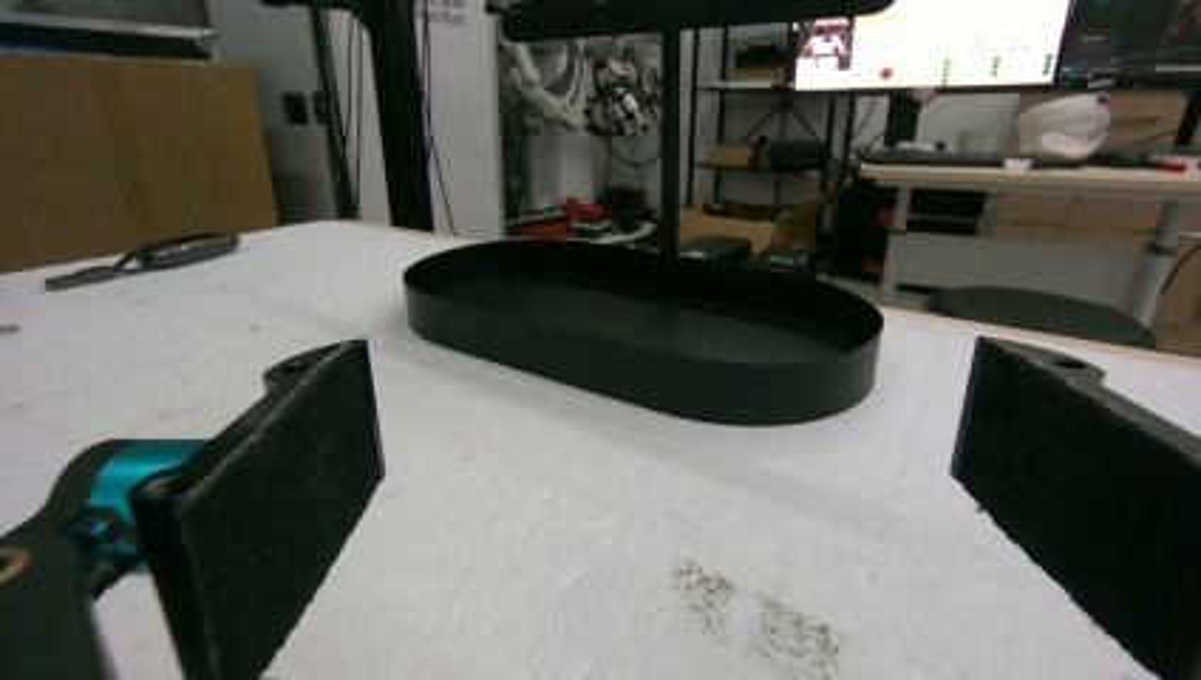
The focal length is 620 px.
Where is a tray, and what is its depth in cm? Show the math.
Pixel: (749, 347)
Edge pixels: (405, 297), (873, 365)
Apparent size = sqrt((873 - 405)^2 + (365 - 297)^2) = 473 px
Real size: about 25.5 cm
Distance from the camera = focal length * real size / apparent size = 620 * 25.5 / 473 = 33.4 cm
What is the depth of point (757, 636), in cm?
16.4
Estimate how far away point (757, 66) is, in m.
3.018
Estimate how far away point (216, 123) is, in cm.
189.6
